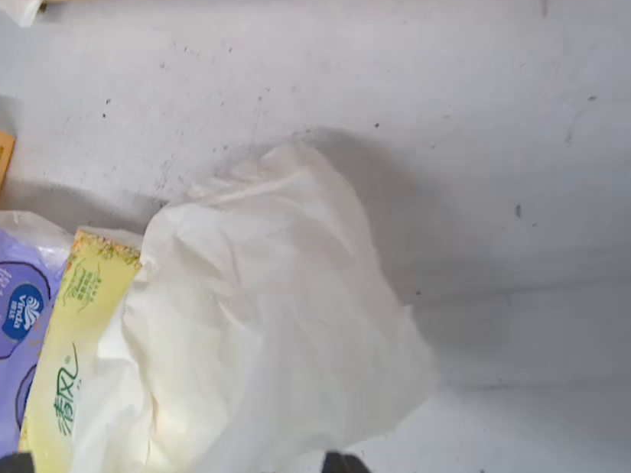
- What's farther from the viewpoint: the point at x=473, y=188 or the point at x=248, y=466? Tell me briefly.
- The point at x=473, y=188 is the farther one.
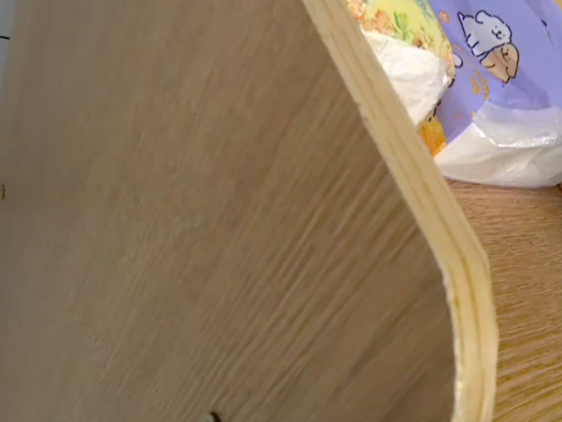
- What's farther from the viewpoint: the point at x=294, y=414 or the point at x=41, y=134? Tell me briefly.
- The point at x=41, y=134 is the farther one.
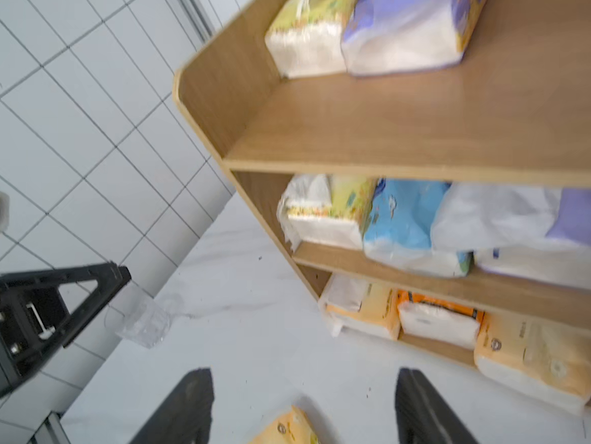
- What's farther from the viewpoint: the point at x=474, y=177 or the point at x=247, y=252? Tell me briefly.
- The point at x=247, y=252 is the farther one.
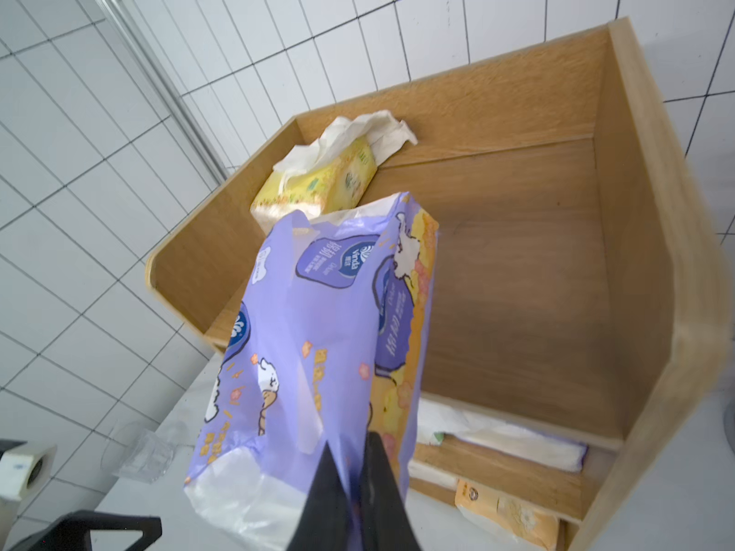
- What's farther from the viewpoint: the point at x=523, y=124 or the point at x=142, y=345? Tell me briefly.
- The point at x=142, y=345 is the farther one.
